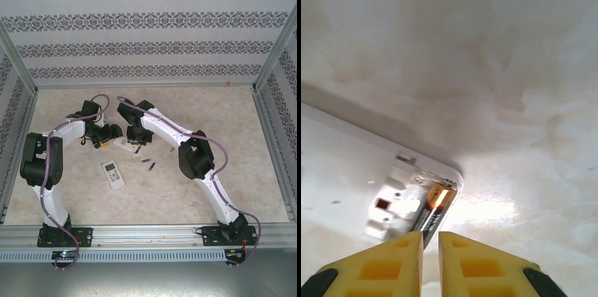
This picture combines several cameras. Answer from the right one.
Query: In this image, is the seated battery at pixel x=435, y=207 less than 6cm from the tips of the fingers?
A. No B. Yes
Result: B
